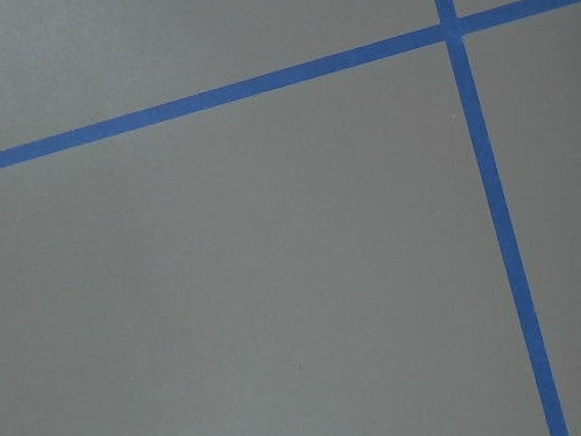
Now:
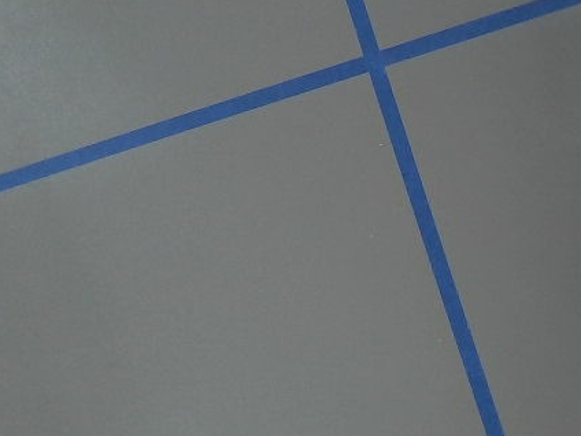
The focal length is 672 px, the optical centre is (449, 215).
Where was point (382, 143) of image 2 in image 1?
[455, 115]
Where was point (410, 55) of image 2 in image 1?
[488, 25]
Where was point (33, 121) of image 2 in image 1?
[104, 78]
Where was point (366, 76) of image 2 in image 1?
[442, 44]
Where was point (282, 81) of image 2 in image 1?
[355, 47]
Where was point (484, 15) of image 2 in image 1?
out of view
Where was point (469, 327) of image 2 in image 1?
[536, 310]
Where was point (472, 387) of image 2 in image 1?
[535, 373]
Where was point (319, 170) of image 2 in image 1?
[389, 141]
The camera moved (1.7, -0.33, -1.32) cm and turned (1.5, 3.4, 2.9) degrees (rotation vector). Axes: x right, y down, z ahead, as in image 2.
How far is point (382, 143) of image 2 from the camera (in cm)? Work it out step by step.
Match in image 1: (455, 115)
Lens distortion: small
With the camera's turn undone = (455, 115) rotated by (-1.5, -3.4, -2.9) degrees = (411, 134)
Disparity in x = 411 − 382 = 29 px
Pixels from centre = 411 − 449 = -38 px
Depth = (focal length × move right − pixels from centre × move ahead) / disparity = (672 × 1.7 − (-38) × (-1.32)) / 29 = (1142.4 − 50.16) / 29 = 1092.24 / 29 = 37.7 cm
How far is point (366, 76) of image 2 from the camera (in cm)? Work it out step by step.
Match in image 1: (442, 44)
Lens distortion: small
With the camera's turn undone = (442, 44) rotated by (-1.5, -3.4, -2.9) degrees = (394, 64)
Disparity in x = 394 − 366 = 28 px
Pixels from centre = 394 − 449 = -55 px
Depth = (focal length × move right − pixels from centre × move ahead) / disparity = (672 × 1.7 − (-55) × (-1.32)) / 28 = (1142.4 − 72.6) / 28 = 1069.8 / 28 = 38.2 cm
